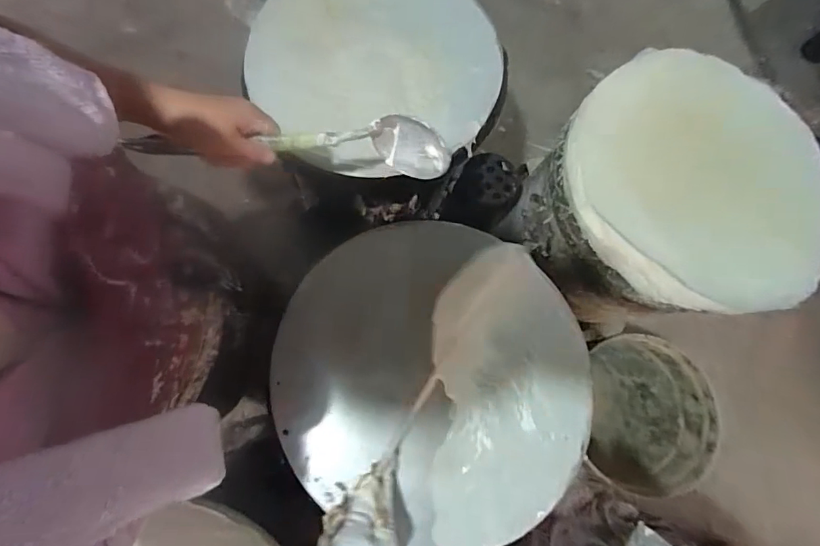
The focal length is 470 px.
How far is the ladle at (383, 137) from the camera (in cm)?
50.9
